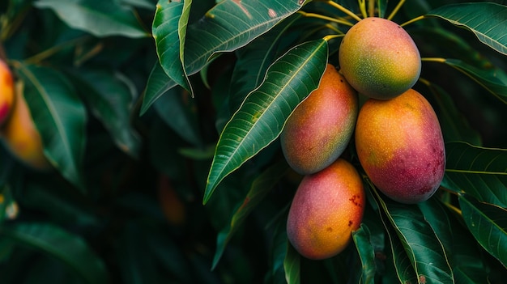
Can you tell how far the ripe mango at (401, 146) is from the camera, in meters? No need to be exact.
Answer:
Close to 0.80 m.
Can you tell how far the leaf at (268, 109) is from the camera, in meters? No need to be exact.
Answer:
Close to 0.78 m.
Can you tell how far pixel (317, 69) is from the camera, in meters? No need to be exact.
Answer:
Close to 0.81 m.
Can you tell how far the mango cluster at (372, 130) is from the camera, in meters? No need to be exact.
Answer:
Close to 0.81 m.
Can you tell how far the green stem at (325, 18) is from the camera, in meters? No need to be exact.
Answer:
Close to 0.87 m.
